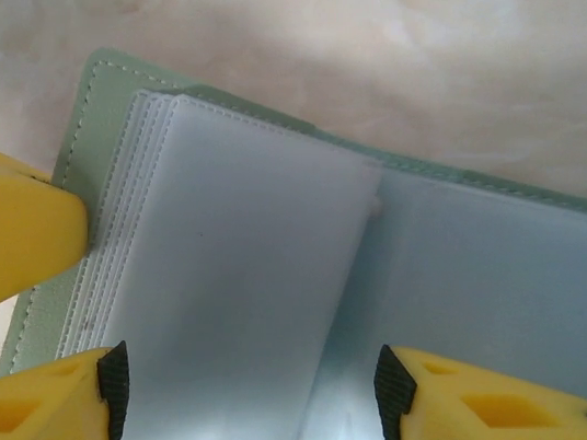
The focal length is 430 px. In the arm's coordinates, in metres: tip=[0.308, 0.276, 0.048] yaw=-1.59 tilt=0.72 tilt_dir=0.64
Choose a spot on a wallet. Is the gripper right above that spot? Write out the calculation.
Wallet: at (266, 247)
Going straight down, the gripper lands at: (286, 350)
Error right in the picture ≈ -0.002 m
Error up in the picture ≈ 0.027 m
Picture right, in the arm's axes = (cos(yaw), sin(yaw)) = (cos(-1.59), sin(-1.59)) = (-0.019, -1.000)
Picture up, in the arm's axes = (-sin(yaw), cos(yaw)) = (1.000, -0.019)
Move = error right × picture right + error up × picture up = -0.002 × (-0.019, -1.000) + 0.027 × (1.000, -0.019) = (0.027, 0.001) m
Goal = tip + move = (0.308, 0.276) + (0.027, 0.001) = (0.335, 0.277) m
Distance to move = √(0.027² + 0.001²) = 0.027 m
Lined up (within 0.02 m)? 0.027 ≥ 0.02, so no
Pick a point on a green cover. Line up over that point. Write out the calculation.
Green cover: at (113, 76)
Going straight down, the gripper lands at: (286, 350)
Error right in the picture ≈ -0.026 m
Error up in the picture ≈ 0.066 m
Picture right, in the arm's axes = (cos(yaw), sin(yaw)) = (cos(-1.59), sin(-1.59)) = (-0.019, -1.000)
Picture up, in the arm's axes = (-sin(yaw), cos(yaw)) = (1.000, -0.019)
Move = error right × picture right + error up × picture up = -0.026 × (-0.019, -1.000) + 0.066 × (1.000, -0.019) = (0.066, 0.025) m
Goal = tip + move = (0.308, 0.276) + (0.066, 0.025) = (0.374, 0.301) m
Distance to move = √(0.066² + 0.025²) = 0.071 m
Already lined up (within 0.02 m)? 0.071 ≥ 0.02, so no
